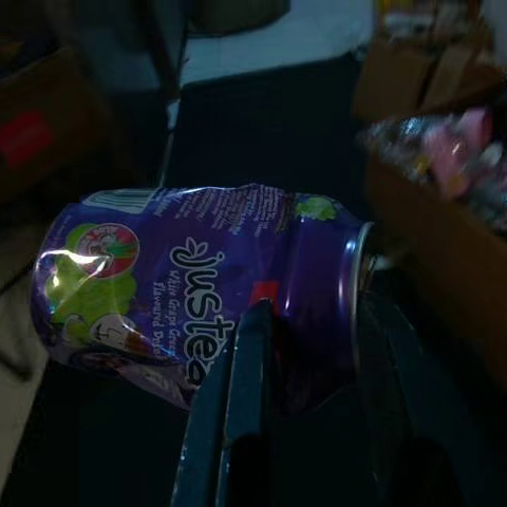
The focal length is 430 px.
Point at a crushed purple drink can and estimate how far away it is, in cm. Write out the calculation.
Pixel: (147, 275)
Opposite edges: (185, 407), (209, 187)
Size in the image = √((209 - 185)² + (407 - 187)²) = 221 px
Physical size ≈ 6.3 cm
Distance = focal length × physical size / size in the image = 430 × 6.3 / 221 = 12.3 cm
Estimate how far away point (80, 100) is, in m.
0.844
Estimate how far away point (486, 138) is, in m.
0.787
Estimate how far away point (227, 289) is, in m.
0.110
